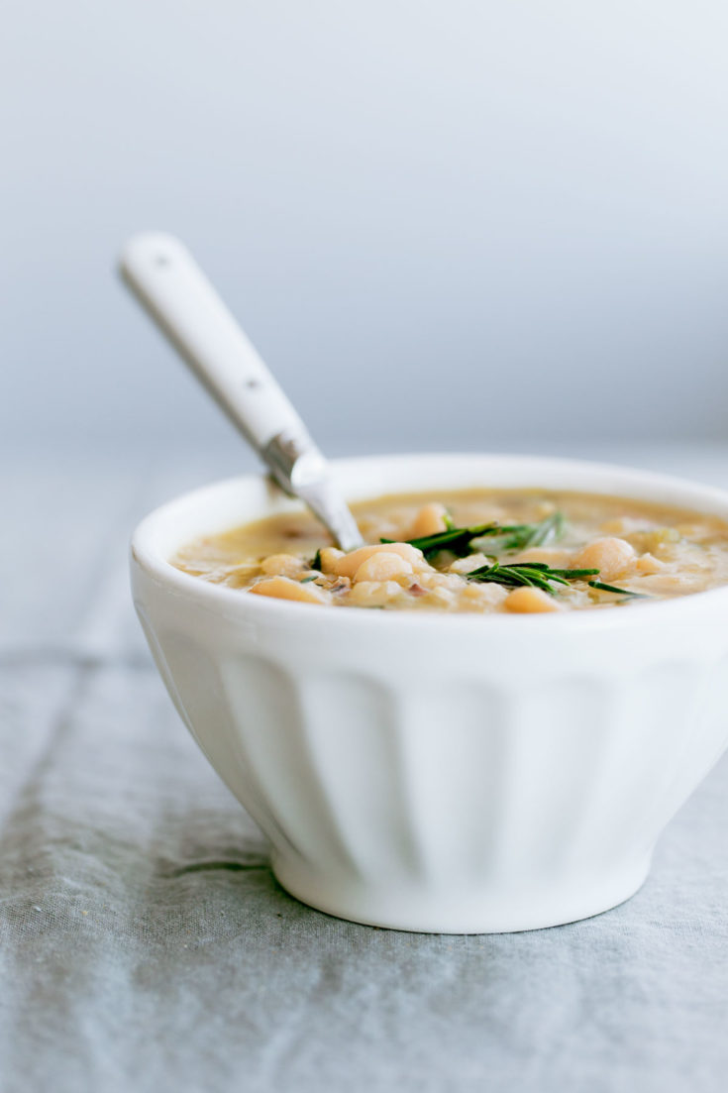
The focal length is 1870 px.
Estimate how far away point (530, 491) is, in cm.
57.5
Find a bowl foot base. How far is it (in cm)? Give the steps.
Location: (463, 906)
Endpoints: (275, 877), (630, 897)
Size in pixels = sqrt((630 - 275)**2 + (897 - 877)**2) = 356 px
True size ~ 8.8 cm
Depth = focal length * true size / size in pixels = 1870 * 8.8 / 356 = 46.2 cm
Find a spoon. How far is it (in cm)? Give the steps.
Location: (234, 374)
Endpoints: (134, 236), (357, 544)
Size in pixels = sqrt((357 - 134)**2 + (544 - 236)**2) = 380 px
True size ~ 11.5 cm
Depth = focal length * true size / size in pixels = 1870 * 11.5 / 380 = 56.6 cm
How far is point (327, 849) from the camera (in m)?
0.460
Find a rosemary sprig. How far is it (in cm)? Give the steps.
Location: (491, 530)
Endpoints: (381, 541), (563, 528)
Size in pixels = sqrt((563 - 381)**2 + (541 - 528)**2) = 182 px
True size ~ 5.1 cm
Depth = focal length * true size / size in pixels = 1870 * 5.1 / 182 = 52.4 cm
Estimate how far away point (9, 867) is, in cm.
50.7
